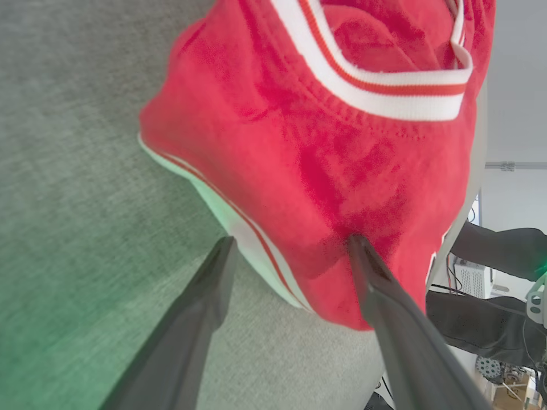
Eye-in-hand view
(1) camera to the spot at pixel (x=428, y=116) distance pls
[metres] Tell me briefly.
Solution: Roughly 0.102 m.
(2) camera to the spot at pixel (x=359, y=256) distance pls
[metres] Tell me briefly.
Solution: Roughly 0.091 m.
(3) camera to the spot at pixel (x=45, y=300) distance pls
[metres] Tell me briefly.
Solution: Roughly 0.090 m.
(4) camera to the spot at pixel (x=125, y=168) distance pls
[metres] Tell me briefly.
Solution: Roughly 0.101 m.
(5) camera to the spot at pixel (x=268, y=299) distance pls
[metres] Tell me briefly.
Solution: Roughly 0.151 m.
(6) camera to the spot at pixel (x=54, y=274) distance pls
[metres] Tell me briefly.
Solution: Roughly 0.091 m.
